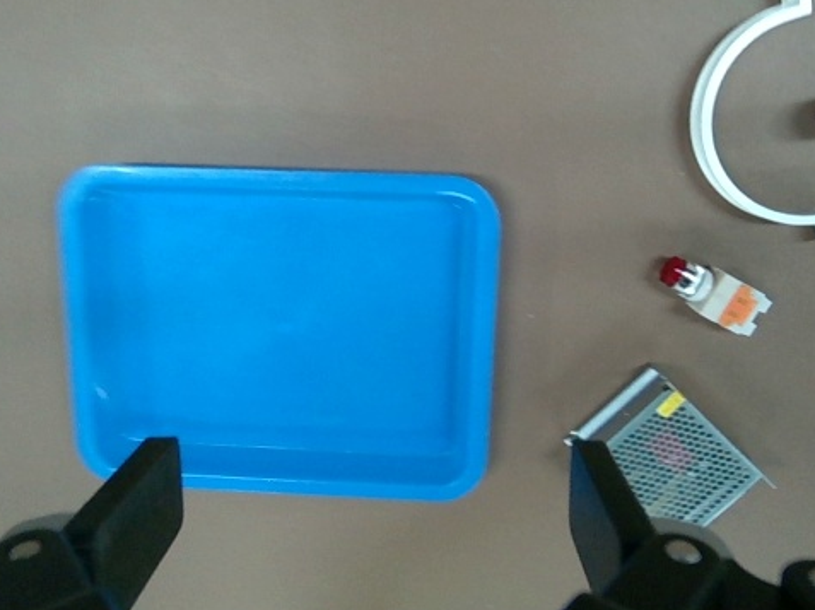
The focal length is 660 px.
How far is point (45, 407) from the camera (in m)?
0.559
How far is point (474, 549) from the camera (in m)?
0.575
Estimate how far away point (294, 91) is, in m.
0.505
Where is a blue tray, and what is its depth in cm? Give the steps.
Location: (293, 322)
Edge pixels: (66, 325), (493, 339)
Size in the image = √((493 − 66)² + (339 − 325)²) = 427 px
True size ≈ 33.5 cm
Distance from the camera = focal length × true size ÷ size in the image = 660 × 33.5 ÷ 427 = 51.8 cm
